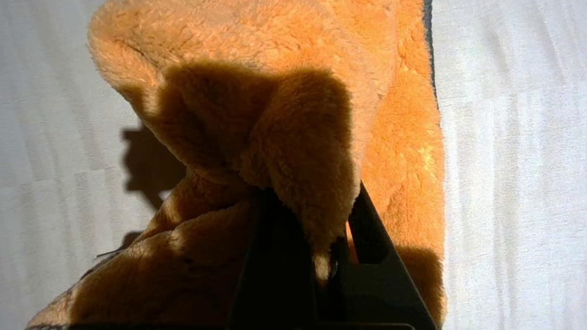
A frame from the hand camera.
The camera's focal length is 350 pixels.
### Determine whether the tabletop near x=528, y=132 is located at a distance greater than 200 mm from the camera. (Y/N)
N

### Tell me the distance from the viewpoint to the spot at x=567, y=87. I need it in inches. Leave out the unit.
6.2

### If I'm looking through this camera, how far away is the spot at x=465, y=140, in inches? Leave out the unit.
6.0

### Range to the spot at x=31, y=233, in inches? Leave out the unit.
5.1

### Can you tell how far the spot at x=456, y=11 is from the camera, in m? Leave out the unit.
0.148

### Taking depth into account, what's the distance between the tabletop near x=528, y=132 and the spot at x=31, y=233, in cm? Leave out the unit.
20.6

